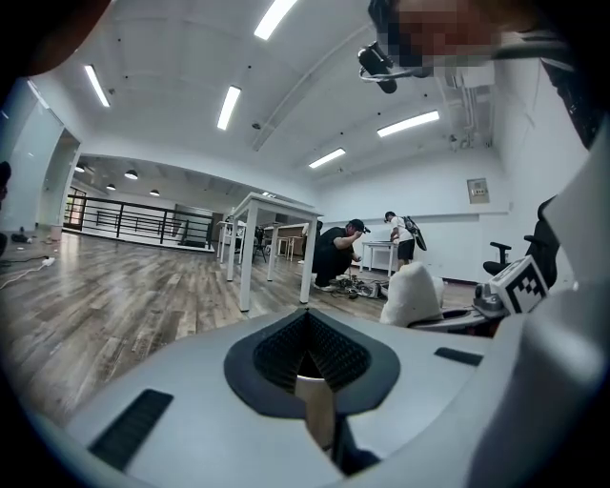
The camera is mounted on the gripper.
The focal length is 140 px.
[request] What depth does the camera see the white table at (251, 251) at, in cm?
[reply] 86.3
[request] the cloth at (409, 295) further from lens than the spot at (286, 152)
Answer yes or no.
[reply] no
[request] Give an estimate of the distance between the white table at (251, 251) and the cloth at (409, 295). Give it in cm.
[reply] 85.3
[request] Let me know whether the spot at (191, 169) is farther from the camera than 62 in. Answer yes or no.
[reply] yes
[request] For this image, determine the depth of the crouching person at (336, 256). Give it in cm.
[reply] 155.6
